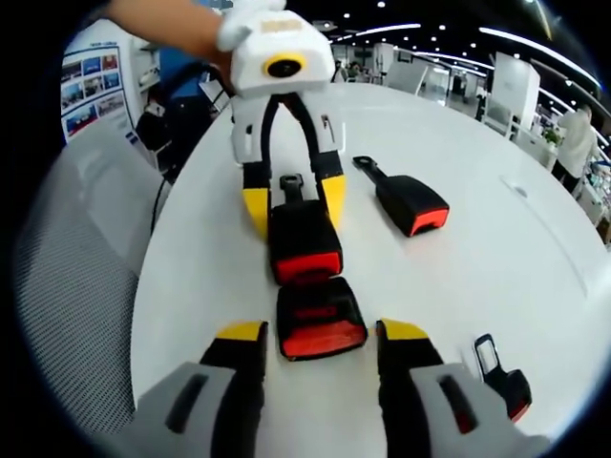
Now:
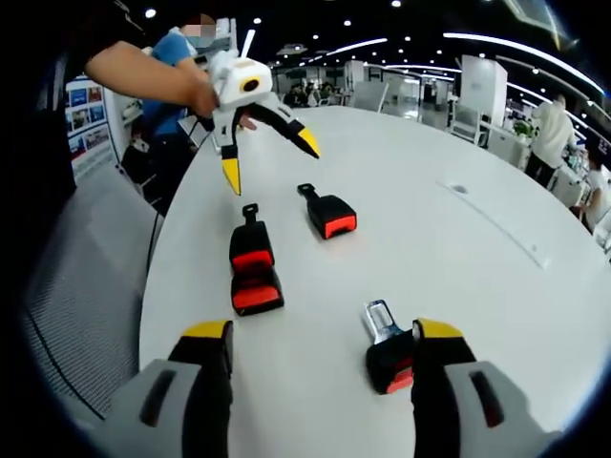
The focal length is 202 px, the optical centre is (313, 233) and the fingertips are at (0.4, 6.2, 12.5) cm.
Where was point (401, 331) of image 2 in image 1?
[505, 374]
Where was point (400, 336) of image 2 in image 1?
[505, 380]
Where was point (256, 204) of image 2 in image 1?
[300, 175]
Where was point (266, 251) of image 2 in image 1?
[335, 253]
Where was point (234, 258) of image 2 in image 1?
[279, 260]
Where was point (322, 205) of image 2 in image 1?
[402, 190]
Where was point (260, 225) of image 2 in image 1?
[310, 207]
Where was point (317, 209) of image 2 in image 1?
[398, 195]
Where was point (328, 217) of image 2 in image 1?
[417, 207]
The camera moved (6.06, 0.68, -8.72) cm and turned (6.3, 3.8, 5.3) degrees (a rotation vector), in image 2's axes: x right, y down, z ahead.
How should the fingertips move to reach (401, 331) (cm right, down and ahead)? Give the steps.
Match in image 1: (505, 374)
Lens distortion: too large to triangulate
Depth: about 14.9 cm
Right of the camera: about 7.6 cm
Down from the camera: about 8.6 cm
From the fingertips = (right, down, depth) - fingertips = (7.6, 8.6, 14.9) - (0.4, 6.2, 12.5) = (7.2, 2.4, 2.4) cm
Between the fingers? no
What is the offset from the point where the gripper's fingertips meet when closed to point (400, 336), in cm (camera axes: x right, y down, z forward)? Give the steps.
Match in image 1: (505, 380)
Lens distortion: too large to triangulate
Depth: about 13.7 cm
Right of the camera: about 7.0 cm
Down from the camera: about 8.4 cm
From the fingertips = (right, down, depth) - fingertips = (7.0, 8.4, 13.7) - (0.4, 6.2, 12.5) = (6.6, 2.2, 1.2) cm
Between the fingers? no
